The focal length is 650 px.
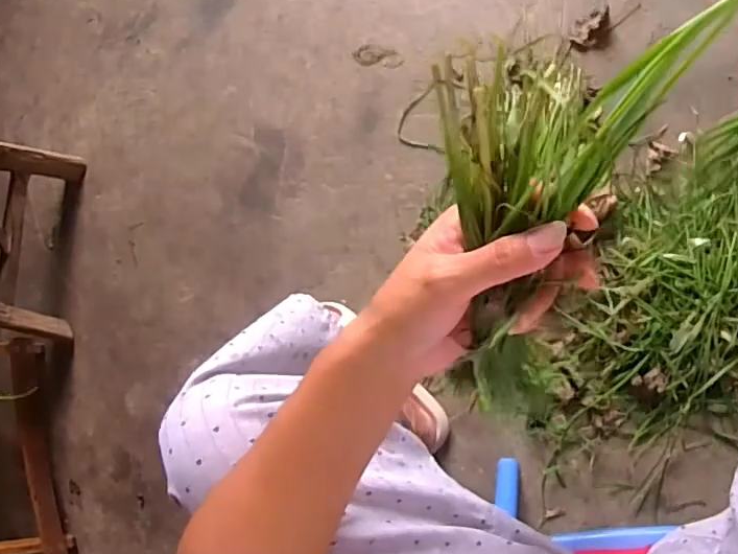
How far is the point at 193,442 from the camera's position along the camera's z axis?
1.399 ft

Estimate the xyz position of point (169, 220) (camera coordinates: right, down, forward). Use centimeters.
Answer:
(-34.0, -8.5, 105.3)

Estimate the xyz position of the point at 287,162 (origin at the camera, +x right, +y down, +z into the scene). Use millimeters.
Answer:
(-125, -168, 960)

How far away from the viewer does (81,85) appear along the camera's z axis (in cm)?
117.4

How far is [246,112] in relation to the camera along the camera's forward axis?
1020 millimetres

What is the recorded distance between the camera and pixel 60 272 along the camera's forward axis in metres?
1.151

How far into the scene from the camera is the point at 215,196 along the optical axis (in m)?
1.010

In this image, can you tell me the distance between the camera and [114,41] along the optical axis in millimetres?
1156

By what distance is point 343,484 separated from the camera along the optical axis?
1.239 feet

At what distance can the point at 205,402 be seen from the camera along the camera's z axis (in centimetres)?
44.5

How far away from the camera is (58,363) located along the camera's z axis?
1130 millimetres
